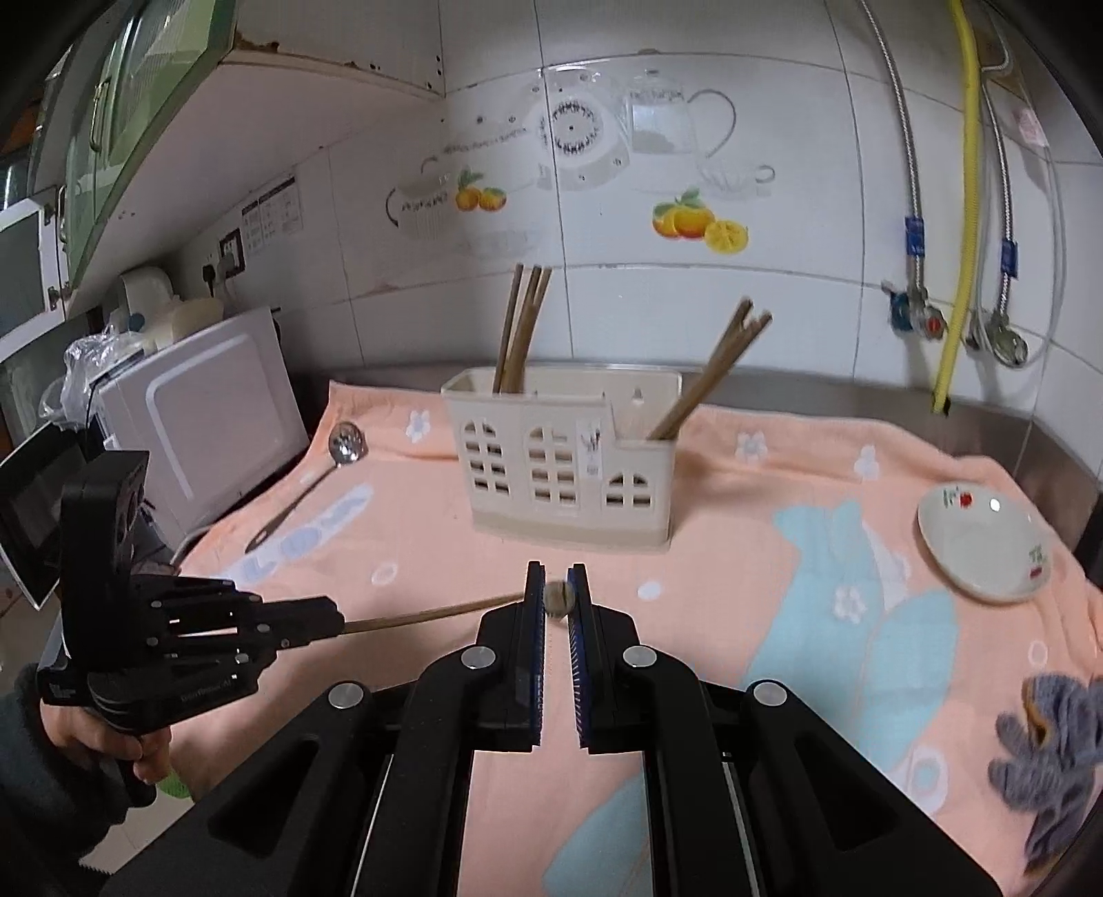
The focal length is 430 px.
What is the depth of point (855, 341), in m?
0.359
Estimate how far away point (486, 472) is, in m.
0.374
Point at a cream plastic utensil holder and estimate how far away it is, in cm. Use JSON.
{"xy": [560, 462], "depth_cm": 33.8}
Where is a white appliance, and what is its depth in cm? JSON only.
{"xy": [212, 409], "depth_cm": 43.2}
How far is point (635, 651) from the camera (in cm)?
8.0
